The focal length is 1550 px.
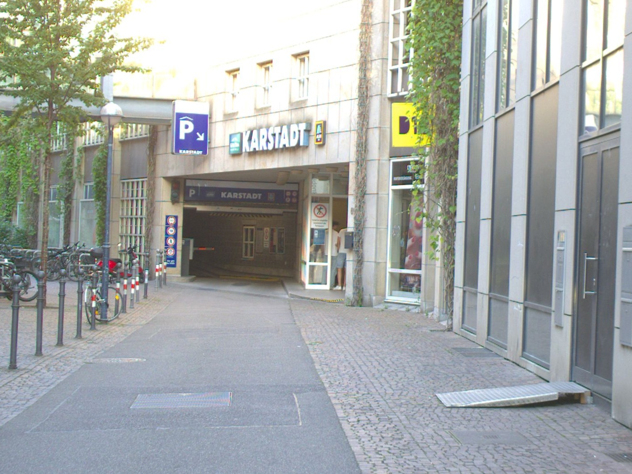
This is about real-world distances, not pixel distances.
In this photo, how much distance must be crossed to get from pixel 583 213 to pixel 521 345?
13.6ft

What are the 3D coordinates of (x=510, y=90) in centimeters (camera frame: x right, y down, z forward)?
(260, -194, 2073)

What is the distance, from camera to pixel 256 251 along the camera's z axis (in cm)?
5578

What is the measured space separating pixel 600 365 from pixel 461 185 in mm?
11502

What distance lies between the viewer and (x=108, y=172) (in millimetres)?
53622

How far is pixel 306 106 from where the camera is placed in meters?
38.7

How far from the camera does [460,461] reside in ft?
35.0

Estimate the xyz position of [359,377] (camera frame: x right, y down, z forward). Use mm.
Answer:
(462, 1500, 16732)

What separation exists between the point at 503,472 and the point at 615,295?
389 centimetres

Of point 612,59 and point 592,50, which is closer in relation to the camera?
point 612,59

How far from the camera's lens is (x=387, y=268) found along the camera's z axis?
3419 cm

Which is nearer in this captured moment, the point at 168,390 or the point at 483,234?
the point at 168,390

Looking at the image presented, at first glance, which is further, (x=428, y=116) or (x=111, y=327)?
(x=428, y=116)

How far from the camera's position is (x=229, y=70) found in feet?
144

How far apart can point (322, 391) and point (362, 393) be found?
0.42 meters

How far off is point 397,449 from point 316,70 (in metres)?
28.3

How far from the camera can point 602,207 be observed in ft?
46.4

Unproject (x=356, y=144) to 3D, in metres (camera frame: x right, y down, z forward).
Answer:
(0.94, -2.11, 35.92)

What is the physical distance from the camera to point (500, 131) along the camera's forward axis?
21.1 m

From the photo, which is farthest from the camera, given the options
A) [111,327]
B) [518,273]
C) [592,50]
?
[111,327]

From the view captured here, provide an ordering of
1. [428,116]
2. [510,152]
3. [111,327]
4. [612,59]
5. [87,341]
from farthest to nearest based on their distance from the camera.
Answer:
[428,116] > [111,327] > [87,341] > [510,152] > [612,59]

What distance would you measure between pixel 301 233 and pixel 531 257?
111ft

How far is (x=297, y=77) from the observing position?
39.4 meters
